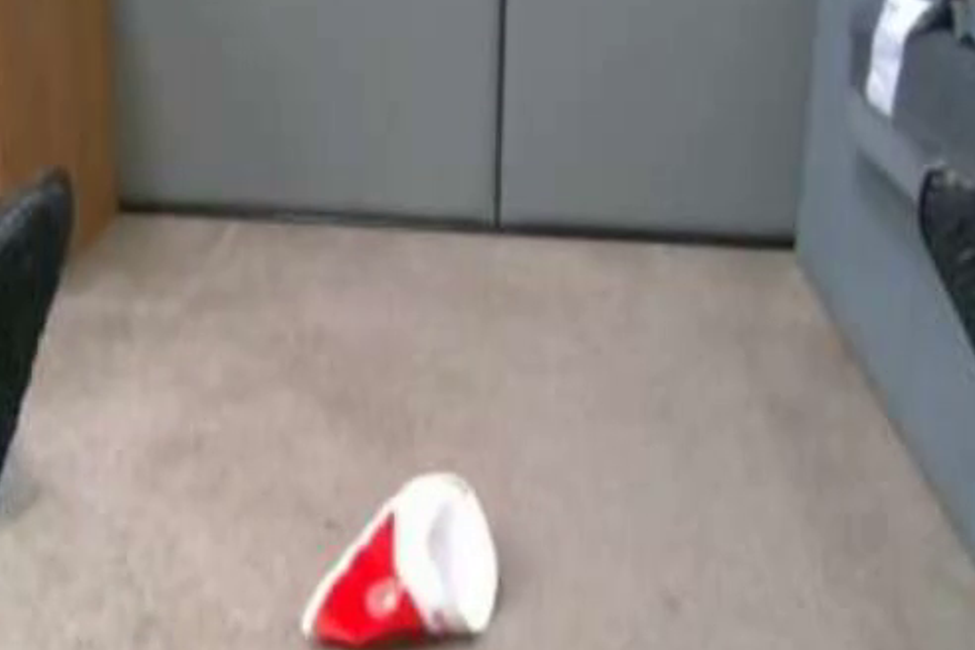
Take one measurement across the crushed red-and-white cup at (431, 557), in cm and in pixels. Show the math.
True size ≈ 12.4 cm
Endpoints: (327, 570), (496, 549)
Size in pixels = sqrt((496 - 327)^2 + (570 - 549)^2) = 170 px
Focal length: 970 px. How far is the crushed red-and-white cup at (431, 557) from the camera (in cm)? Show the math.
Depth = focal length * true size / size in pixels = 970 * 12.4 / 170 = 70.8 cm
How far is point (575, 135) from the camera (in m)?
1.315
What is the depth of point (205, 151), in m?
1.381
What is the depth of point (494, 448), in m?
0.877
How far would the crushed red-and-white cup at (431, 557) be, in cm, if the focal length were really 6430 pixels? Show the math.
Depth = focal length * true size / size in pixels = 6430 * 12.4 / 170 = 469.0 cm
